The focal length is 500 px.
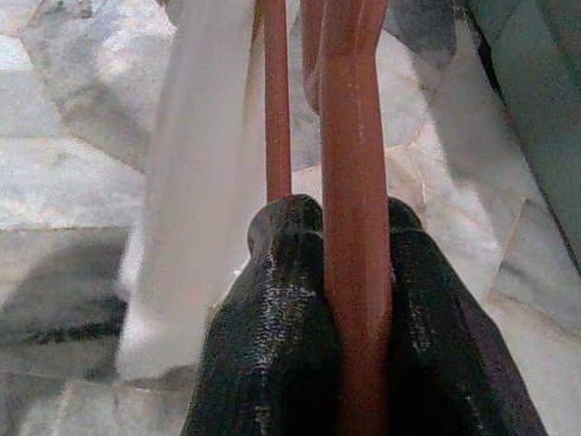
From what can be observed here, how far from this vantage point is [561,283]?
0.91 m

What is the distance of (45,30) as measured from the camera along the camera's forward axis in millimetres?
838

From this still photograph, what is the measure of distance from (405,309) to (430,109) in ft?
3.21

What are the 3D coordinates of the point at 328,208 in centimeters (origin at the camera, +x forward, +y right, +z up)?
(6.7, 0.5, 0.1)

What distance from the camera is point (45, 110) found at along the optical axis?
78.5cm

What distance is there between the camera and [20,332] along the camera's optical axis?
0.65m

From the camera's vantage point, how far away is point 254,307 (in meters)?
0.06

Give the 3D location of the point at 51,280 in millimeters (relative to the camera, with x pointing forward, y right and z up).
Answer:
(685, -330, -86)

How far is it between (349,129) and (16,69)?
0.90 m

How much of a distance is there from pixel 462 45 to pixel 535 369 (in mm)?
673

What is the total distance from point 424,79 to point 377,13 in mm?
1006

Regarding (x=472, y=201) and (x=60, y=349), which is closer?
(x=60, y=349)

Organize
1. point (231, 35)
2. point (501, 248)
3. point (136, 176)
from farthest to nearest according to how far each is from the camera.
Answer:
point (501, 248)
point (136, 176)
point (231, 35)

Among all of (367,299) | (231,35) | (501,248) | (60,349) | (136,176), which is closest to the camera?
(367,299)

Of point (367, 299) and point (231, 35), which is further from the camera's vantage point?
point (231, 35)

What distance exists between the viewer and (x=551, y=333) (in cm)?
86.8

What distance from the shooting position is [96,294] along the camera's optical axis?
0.69 meters

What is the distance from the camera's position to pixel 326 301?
6.4cm

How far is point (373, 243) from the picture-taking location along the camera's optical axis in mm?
65

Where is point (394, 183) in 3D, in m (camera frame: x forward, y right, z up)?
(0.889, 0.185, 0.061)

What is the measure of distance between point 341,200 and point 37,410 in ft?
2.24

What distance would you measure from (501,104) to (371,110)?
3.554ft

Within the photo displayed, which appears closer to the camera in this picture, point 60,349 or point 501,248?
point 60,349
